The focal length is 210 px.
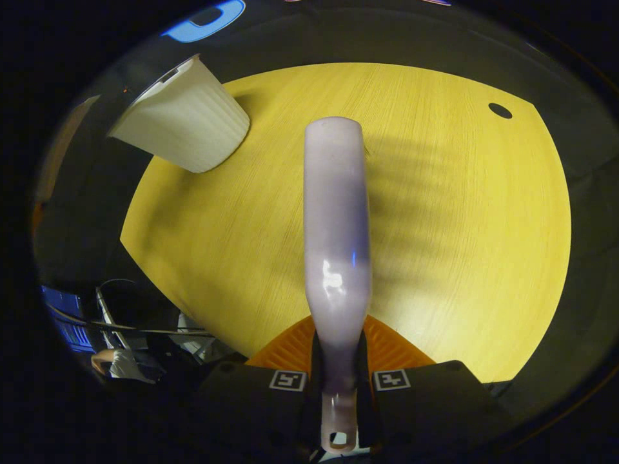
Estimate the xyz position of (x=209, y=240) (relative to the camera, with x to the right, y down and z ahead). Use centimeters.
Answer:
(-16.5, 1.5, 31.2)

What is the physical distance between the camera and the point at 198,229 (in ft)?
1.073

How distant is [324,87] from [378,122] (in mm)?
164

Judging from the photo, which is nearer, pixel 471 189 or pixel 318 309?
pixel 318 309

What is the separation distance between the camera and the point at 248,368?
0.069 meters

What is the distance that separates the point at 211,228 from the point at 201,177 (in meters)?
0.130

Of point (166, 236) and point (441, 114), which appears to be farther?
point (166, 236)

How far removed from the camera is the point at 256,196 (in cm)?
29.7

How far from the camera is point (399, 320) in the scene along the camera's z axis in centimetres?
20.3

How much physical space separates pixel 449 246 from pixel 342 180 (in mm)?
185

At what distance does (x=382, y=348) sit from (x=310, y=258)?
0.222 ft

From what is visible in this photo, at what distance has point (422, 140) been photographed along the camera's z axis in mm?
236

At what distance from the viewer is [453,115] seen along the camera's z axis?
0.735 feet

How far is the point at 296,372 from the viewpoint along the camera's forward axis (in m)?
0.069

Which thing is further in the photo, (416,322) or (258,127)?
(258,127)

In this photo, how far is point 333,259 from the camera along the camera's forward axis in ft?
0.308

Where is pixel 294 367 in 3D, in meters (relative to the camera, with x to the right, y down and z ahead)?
(-0.010, 0.073, 0.079)
